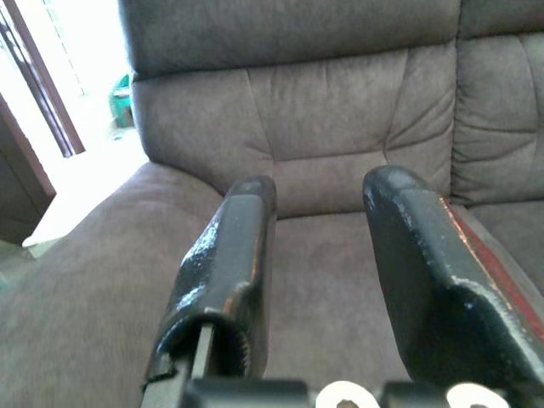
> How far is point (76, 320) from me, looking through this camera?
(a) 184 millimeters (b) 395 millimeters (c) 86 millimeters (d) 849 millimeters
b
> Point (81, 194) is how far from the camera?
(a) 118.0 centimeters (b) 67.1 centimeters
a
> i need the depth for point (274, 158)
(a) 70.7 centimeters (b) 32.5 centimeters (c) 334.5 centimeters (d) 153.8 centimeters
a
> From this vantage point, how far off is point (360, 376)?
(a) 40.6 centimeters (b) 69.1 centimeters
a
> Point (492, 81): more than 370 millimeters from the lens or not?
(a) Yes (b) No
a
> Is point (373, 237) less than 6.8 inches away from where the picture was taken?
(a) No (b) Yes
b
